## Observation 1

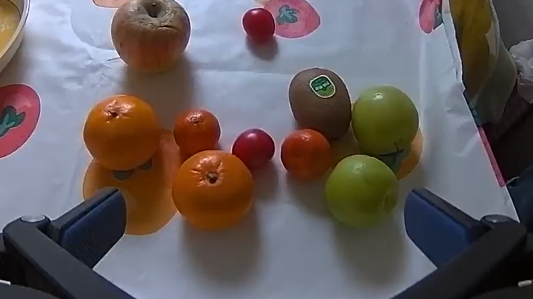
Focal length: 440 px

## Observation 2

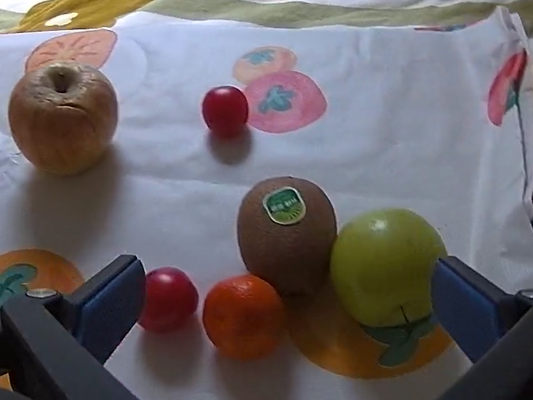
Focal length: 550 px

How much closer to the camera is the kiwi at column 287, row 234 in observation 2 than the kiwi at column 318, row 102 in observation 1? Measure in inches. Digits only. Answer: 3.6
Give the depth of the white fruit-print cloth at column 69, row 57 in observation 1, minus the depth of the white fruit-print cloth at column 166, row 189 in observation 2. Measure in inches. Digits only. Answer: 3.5
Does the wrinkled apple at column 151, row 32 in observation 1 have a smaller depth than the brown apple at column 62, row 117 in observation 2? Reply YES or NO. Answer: NO
